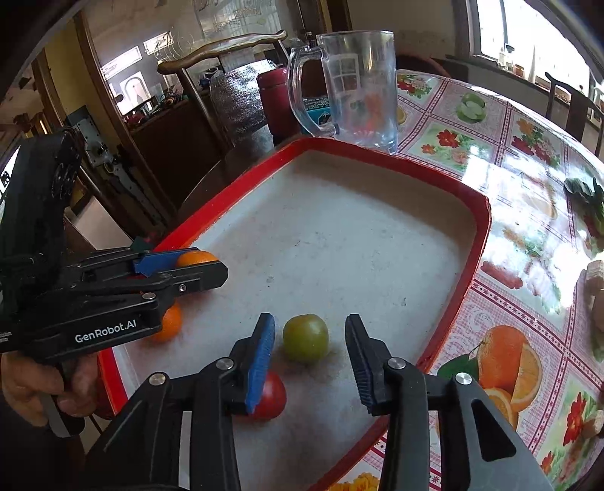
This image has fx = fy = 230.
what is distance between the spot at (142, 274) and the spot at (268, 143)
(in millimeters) 344 millimeters or so.
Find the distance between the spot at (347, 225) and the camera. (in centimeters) Maybe 18.5 centimeters.
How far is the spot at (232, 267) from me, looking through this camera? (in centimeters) 18.3 centimeters or so.
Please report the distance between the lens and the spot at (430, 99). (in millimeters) 268 millimeters.
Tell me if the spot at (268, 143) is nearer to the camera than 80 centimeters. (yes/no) Yes
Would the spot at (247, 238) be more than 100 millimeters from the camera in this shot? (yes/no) Yes
